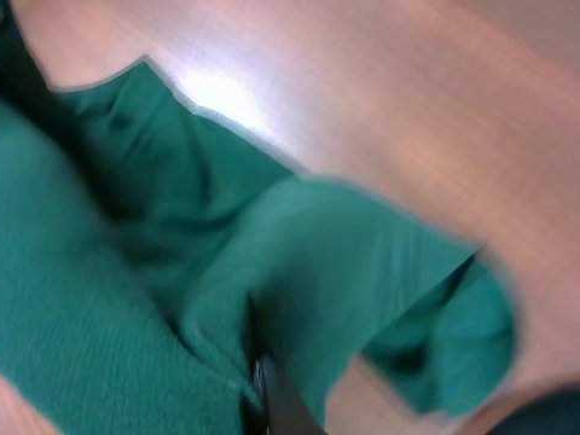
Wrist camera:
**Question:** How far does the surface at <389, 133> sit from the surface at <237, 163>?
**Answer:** About 6.2in, straight-line.

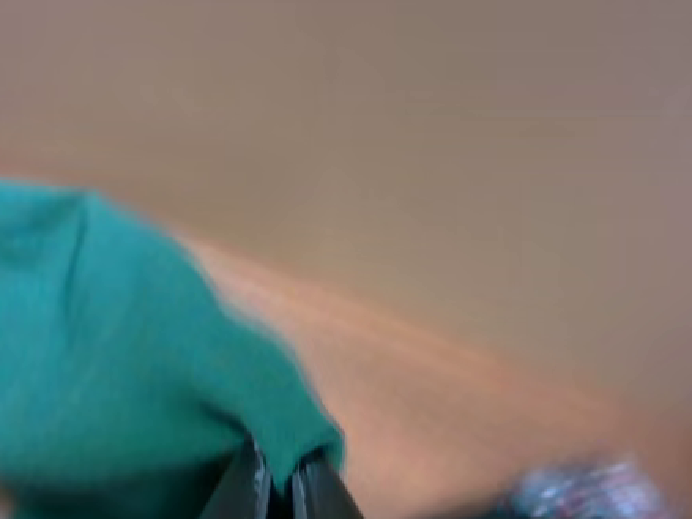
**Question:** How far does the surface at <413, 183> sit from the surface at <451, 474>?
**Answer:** About 11.3in, straight-line.

